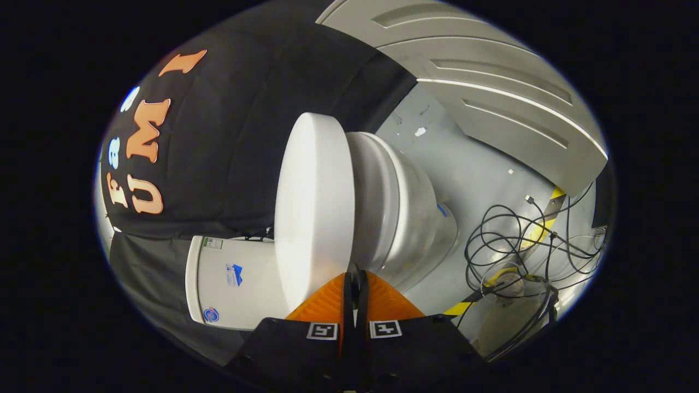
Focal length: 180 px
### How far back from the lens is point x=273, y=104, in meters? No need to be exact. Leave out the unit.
0.71

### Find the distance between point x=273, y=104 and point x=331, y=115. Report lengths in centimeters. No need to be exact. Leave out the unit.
37

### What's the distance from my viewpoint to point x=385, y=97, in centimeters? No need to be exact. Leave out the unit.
98

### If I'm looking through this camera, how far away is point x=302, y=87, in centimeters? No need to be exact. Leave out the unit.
72

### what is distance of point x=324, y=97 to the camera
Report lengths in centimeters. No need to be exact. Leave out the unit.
82

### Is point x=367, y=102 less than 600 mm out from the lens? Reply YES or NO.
NO.

